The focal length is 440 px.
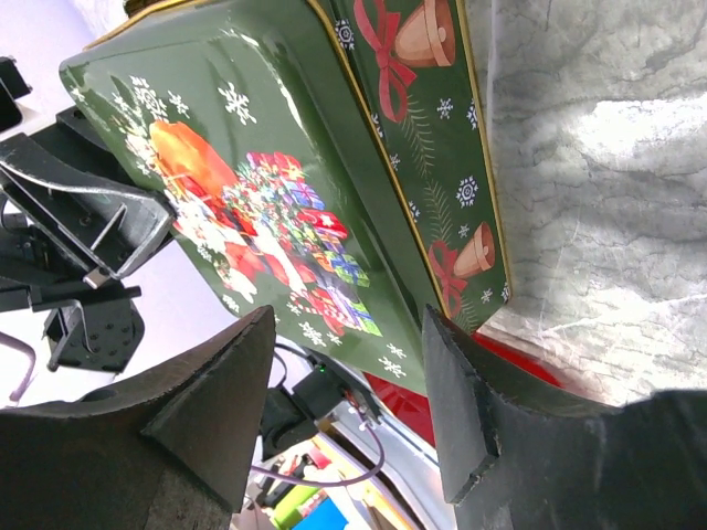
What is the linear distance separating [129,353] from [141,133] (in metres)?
0.286

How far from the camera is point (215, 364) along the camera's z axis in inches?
3.69

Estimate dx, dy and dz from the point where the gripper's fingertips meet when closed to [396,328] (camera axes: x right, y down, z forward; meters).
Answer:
(0.018, 0.005, 0.009)

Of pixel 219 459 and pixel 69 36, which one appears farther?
pixel 69 36

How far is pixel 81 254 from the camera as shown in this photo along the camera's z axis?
0.275 m

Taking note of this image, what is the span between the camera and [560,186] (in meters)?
0.140

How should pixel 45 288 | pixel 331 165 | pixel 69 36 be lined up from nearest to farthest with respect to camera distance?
pixel 331 165, pixel 45 288, pixel 69 36

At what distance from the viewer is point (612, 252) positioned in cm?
13.9

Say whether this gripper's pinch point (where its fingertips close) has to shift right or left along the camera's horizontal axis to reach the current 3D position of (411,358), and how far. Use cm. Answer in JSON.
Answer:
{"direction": "right", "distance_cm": 2.4}

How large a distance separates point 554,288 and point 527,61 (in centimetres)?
8.8

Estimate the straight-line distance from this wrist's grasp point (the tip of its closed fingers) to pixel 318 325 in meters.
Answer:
0.060

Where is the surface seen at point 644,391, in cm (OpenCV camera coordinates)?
(10.8, 4.9, 16.4)

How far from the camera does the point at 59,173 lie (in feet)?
0.807

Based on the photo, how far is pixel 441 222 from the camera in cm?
14.8

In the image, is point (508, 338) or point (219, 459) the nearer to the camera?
point (219, 459)

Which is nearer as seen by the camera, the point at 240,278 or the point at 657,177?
the point at 657,177

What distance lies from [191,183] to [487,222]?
12.4 centimetres

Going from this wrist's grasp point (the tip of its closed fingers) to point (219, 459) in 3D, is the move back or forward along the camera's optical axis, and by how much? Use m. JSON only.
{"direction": "back", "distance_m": 0.054}

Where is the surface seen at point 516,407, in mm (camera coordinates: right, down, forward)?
(23, 22, 64)

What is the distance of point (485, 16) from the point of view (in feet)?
0.411

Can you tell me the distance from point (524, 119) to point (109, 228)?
23.4 cm

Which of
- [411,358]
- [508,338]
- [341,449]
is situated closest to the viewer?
[411,358]

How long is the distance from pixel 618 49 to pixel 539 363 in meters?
0.150

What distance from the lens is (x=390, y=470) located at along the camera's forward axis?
0.769 metres

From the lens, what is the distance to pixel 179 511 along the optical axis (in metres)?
0.077

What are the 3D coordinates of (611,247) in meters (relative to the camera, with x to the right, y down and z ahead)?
(0.080, -0.005, 0.138)
